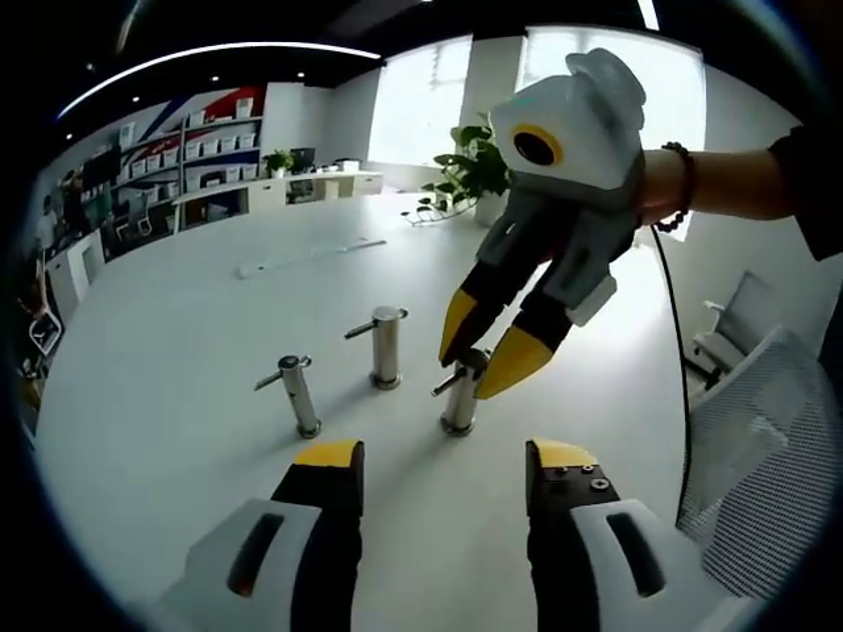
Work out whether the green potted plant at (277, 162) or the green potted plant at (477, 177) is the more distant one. the green potted plant at (277, 162)
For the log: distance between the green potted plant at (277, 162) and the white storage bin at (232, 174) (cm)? about 201.5 cm
